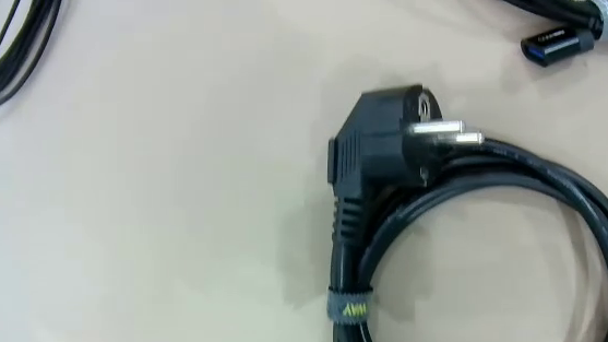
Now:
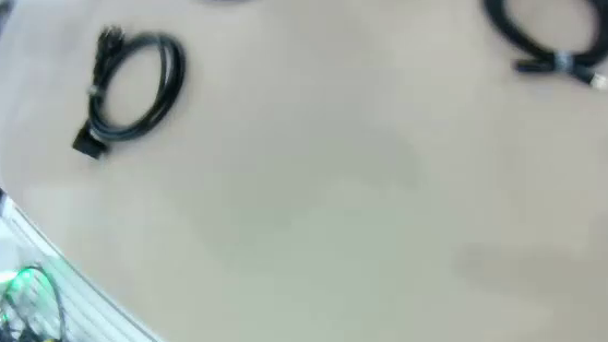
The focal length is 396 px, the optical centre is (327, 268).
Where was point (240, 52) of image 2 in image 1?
[46, 189]
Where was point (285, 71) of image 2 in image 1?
[116, 201]
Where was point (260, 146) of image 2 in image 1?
[144, 336]
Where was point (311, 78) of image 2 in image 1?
[159, 200]
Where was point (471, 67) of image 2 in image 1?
[442, 75]
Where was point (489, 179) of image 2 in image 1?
[530, 286]
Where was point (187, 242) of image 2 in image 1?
out of view
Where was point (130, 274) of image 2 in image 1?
out of view
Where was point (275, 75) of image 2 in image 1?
[106, 214]
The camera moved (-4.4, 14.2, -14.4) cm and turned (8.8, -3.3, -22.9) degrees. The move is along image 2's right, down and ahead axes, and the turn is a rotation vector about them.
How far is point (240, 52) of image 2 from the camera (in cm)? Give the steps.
Same point in image 1: (46, 189)
Lens distortion: too large to triangulate
Estimated depth ~ 35.7 cm
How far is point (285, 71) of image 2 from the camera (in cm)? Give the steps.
Same point in image 1: (116, 201)
Lens distortion: too large to triangulate
Estimated depth ~ 34.4 cm
